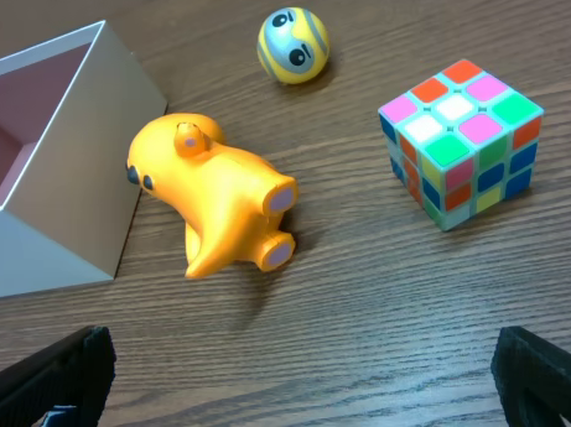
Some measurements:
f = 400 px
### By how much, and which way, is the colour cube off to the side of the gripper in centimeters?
That's 7.7 centimeters right.

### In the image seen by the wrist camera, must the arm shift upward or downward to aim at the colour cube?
Up, toward the colour cube.

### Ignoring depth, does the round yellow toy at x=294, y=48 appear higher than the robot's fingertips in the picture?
Yes.

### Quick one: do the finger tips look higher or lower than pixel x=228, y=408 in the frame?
In the frame, the finger tips appear higher than pixel x=228, y=408.

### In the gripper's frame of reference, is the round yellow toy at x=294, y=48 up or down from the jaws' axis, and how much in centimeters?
The round yellow toy at x=294, y=48 is 5.1 centimeters up.

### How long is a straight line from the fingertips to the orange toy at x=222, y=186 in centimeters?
Distance is 13.3 centimeters.

